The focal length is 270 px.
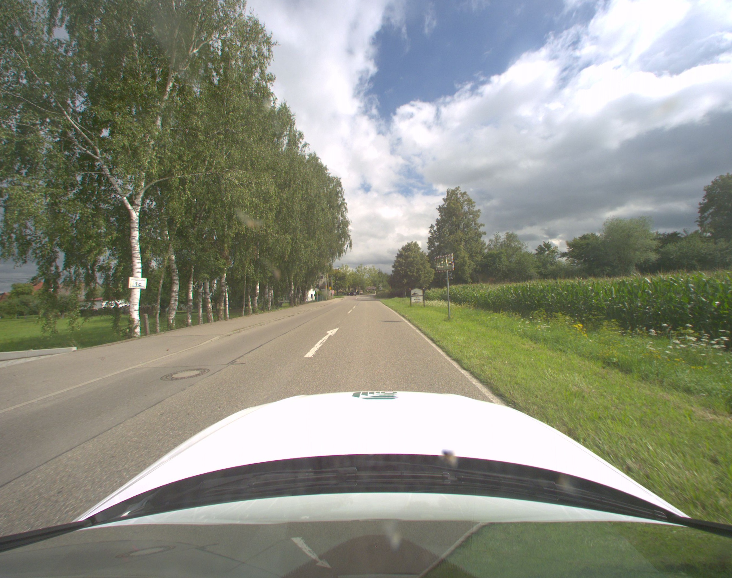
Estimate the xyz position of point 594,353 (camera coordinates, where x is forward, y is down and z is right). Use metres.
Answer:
(5.90, 1.41, 4.81)

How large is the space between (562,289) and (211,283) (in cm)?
1765

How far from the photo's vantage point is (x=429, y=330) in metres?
9.52

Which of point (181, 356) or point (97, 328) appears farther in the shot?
point (97, 328)

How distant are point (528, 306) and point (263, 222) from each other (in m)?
13.9

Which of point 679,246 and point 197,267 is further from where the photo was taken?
point 679,246

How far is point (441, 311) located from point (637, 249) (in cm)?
5124

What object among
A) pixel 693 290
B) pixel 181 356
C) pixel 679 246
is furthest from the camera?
pixel 679 246

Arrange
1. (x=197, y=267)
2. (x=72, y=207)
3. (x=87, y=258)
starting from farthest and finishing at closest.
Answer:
(x=197, y=267), (x=87, y=258), (x=72, y=207)

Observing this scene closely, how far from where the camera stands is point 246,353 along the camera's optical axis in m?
6.73

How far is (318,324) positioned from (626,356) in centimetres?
1020

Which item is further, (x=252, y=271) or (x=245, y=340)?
(x=252, y=271)

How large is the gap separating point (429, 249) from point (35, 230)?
5871 centimetres

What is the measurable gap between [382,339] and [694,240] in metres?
70.8

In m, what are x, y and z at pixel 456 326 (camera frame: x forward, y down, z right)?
(10.44, 1.47, 3.25)

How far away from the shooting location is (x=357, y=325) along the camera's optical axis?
11.8m

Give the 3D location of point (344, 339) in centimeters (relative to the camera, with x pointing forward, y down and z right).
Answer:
(844, 158, -84)

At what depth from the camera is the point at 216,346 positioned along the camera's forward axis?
311 inches

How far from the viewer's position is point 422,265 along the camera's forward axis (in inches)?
1941

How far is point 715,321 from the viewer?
6917 mm

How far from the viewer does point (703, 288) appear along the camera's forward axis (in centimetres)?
720

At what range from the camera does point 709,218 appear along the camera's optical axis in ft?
175

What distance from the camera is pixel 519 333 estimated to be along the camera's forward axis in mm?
8927
